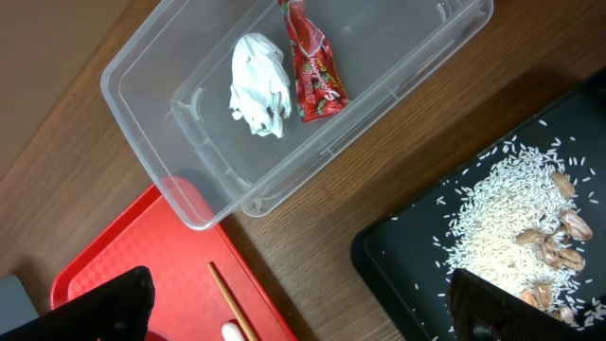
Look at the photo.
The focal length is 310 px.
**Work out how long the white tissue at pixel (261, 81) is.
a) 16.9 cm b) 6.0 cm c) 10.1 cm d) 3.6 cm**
c

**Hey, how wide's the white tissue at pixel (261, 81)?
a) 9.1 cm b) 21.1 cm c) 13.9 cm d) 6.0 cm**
d

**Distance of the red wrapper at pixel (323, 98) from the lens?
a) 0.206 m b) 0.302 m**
b

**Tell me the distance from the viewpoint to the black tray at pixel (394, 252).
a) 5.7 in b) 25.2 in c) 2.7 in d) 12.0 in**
d

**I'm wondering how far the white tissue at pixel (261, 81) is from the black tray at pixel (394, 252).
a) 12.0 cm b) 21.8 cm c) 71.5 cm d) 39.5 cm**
b

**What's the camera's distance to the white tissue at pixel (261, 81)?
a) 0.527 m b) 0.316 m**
b

